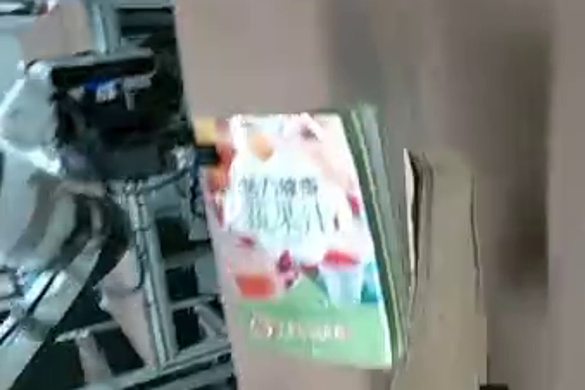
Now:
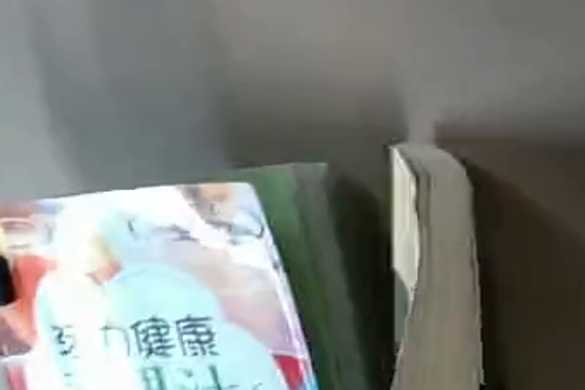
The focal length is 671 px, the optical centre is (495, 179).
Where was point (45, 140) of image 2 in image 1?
[348, 73]
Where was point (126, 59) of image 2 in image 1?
[431, 26]
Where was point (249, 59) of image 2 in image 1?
[524, 32]
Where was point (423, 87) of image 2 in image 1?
out of view
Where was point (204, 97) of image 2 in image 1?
[489, 51]
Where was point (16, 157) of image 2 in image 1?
[316, 83]
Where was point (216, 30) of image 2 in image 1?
[504, 14]
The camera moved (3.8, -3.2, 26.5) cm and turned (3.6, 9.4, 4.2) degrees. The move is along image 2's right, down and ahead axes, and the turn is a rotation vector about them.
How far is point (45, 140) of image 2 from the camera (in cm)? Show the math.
Match in image 1: (348, 73)
Lens distortion: small
Without the rotation = (348, 73) rotated by (-3.6, -9.4, -4.2) degrees = (223, 127)
Shift in x = 223 - 45 = 178 px
Pixels from centre = 223 - 495 = -272 px
Depth = (focal length × move right - pixels from centre × move ahead) / shift = (671 × 3.8 - (-272) × 26.5) / 178 = (2549.8 - (-7208)) / 178 = 9757.8 / 178 = 54.8 cm
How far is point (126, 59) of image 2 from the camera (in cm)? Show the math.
Match in image 1: (431, 26)
Lens distortion: small
Without the rotation = (431, 26) rotated by (-3.6, -9.4, -4.2) degrees = (309, 75)
Shift in x = 309 - 126 = 183 px
Pixels from centre = 309 - 495 = -186 px
Depth = (focal length × move right - pixels from centre × move ahead) / shift = (671 × 3.8 - (-186) × 26.5) / 183 = (2549.8 - (-4929)) / 183 = 7478.8 / 183 = 40.9 cm
